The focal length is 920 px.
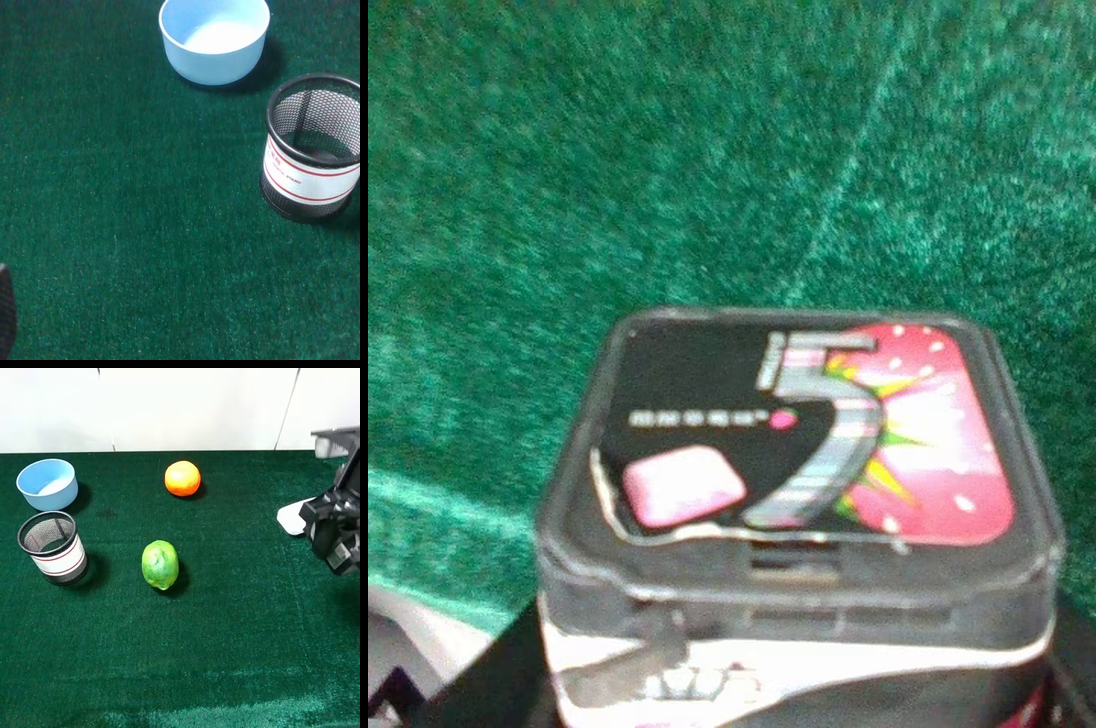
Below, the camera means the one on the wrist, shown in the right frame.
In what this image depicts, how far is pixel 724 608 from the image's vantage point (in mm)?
69

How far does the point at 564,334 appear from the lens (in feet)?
0.85

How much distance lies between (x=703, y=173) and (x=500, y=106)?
5.2 centimetres

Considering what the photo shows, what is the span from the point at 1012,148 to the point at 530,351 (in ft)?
0.46

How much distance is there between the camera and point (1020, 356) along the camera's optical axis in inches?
9.62

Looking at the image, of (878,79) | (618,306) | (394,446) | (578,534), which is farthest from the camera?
(394,446)

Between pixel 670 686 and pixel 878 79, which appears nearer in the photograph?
pixel 670 686

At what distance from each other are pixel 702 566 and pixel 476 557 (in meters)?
0.25

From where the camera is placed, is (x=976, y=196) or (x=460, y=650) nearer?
(x=976, y=196)

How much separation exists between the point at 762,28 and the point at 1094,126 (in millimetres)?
81

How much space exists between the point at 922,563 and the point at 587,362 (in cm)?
20.1

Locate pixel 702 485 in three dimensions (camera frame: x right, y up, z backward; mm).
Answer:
(-2, -10, -76)

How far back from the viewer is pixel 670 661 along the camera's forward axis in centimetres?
7.2

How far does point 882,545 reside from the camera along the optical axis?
0.07m

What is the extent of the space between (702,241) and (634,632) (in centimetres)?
17.7

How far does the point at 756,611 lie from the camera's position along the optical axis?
0.228 feet

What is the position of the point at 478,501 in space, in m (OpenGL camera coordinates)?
(-0.078, -0.042, -0.289)

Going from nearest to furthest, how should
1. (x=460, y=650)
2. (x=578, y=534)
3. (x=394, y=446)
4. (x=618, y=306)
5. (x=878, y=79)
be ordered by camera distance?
(x=578, y=534), (x=878, y=79), (x=618, y=306), (x=394, y=446), (x=460, y=650)

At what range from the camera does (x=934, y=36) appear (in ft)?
0.70

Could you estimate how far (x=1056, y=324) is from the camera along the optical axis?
0.24m

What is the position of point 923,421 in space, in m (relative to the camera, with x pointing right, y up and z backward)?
(0.017, -0.005, -0.082)

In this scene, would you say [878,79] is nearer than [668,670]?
No

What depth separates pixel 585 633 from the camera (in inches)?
2.84
